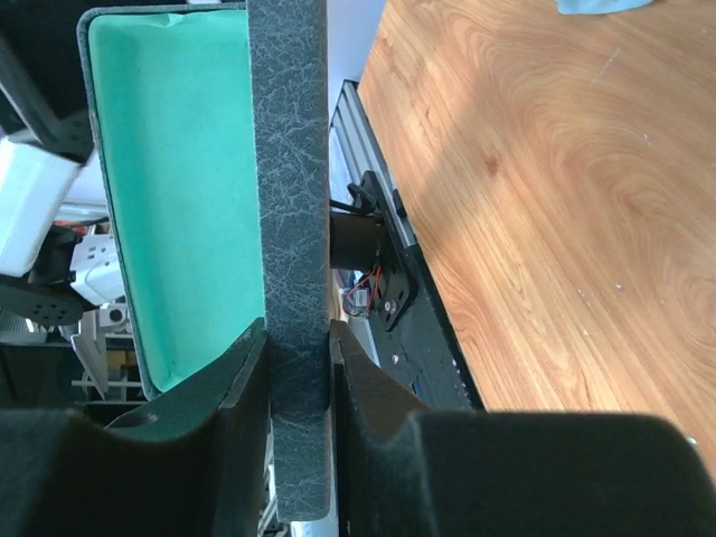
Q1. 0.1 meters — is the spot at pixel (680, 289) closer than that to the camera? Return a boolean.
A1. False

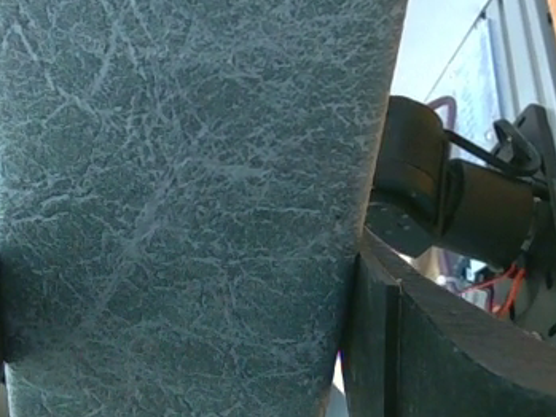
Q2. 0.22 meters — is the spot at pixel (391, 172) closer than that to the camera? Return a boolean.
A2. False

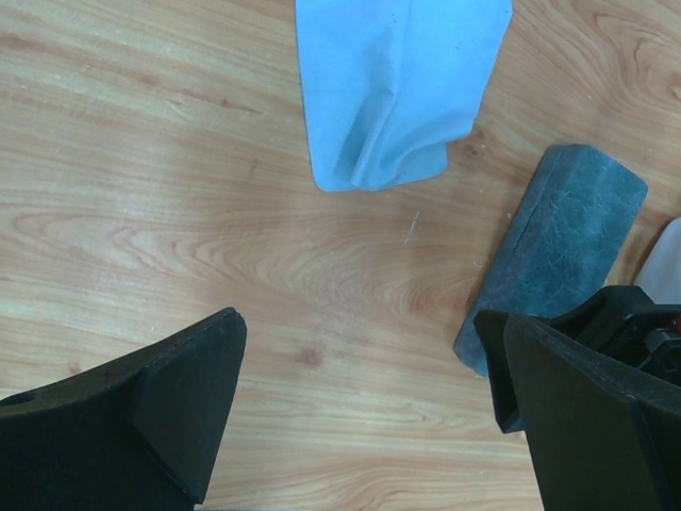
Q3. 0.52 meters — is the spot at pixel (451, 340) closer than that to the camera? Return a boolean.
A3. True

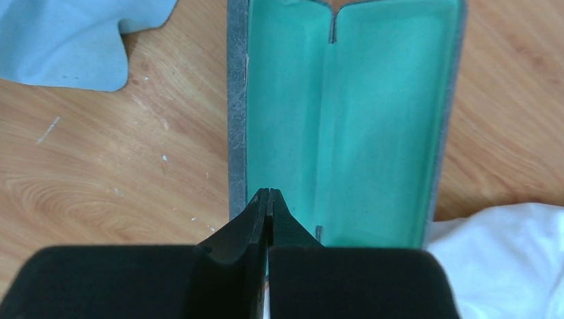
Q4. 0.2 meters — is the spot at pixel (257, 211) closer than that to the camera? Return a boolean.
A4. True

